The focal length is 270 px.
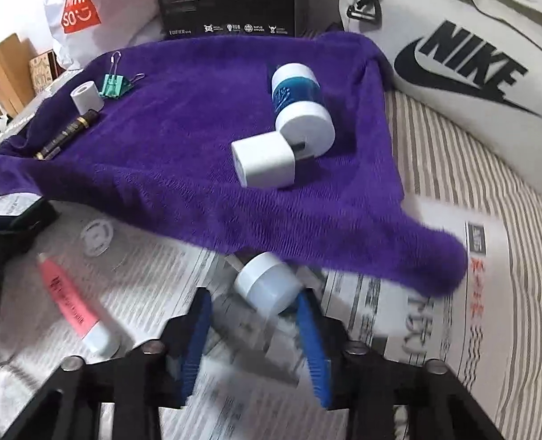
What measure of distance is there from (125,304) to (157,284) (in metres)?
0.022

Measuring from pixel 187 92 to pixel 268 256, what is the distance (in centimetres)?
19.2

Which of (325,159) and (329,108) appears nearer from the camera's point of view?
(325,159)

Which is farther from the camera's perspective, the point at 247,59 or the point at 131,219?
the point at 247,59

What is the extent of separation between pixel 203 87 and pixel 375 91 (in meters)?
0.156

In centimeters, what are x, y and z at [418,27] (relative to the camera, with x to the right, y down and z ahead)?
(13.0, -16.6, 16.7)

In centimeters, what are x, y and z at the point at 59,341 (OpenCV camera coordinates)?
(-11.9, 6.9, 11.0)

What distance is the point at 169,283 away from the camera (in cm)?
13.4

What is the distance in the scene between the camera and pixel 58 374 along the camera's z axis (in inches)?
2.06

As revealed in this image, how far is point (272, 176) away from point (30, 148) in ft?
0.821

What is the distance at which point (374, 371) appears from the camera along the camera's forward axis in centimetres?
6.6

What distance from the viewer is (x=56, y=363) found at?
102mm

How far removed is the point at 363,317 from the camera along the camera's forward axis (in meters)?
0.120

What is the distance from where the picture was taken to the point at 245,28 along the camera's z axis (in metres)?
0.314

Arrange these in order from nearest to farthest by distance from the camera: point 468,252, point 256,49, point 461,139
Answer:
point 468,252, point 461,139, point 256,49

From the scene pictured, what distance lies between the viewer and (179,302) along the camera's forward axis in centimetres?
12.8

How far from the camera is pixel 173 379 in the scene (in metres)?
0.065

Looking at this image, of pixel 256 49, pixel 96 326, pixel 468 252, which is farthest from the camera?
pixel 256 49

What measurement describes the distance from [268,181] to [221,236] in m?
0.039

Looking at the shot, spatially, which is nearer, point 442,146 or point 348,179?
point 348,179

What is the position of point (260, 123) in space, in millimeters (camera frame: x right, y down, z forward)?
(-7, -73, 197)

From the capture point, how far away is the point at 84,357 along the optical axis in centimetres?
10.7
